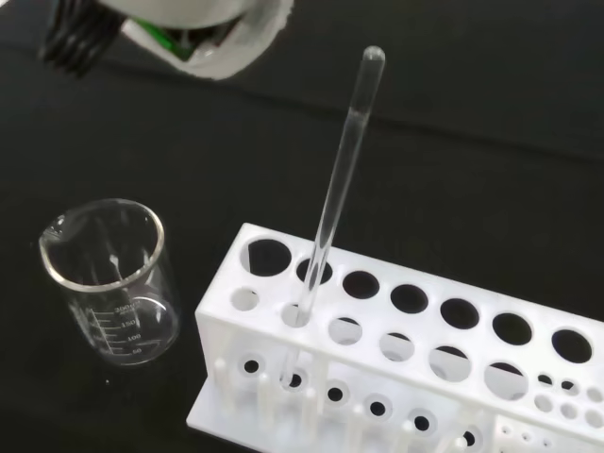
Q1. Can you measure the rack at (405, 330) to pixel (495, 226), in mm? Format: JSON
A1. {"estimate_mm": 204}

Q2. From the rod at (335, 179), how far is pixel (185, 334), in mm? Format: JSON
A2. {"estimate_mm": 210}

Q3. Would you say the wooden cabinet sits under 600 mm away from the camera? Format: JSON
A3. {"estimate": null}

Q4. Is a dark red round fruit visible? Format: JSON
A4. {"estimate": false}

